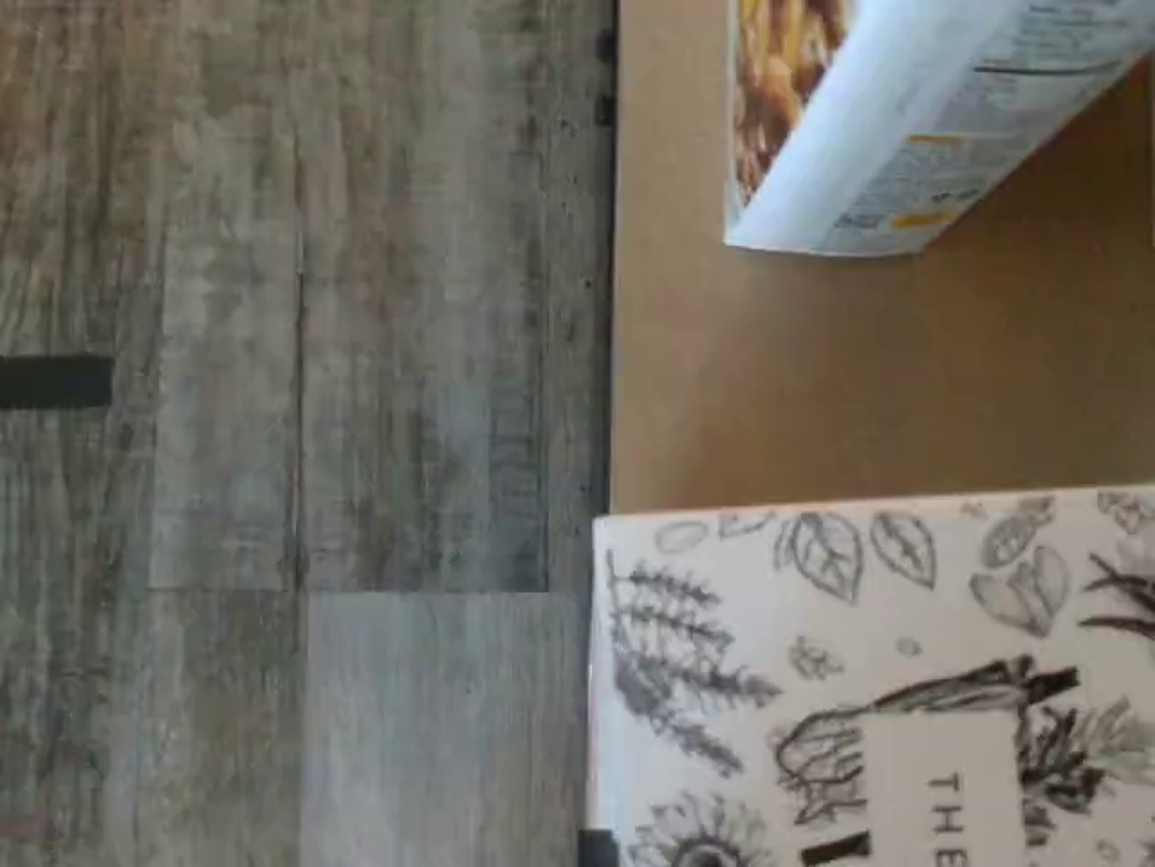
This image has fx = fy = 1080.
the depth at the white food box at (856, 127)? 22.7 cm.
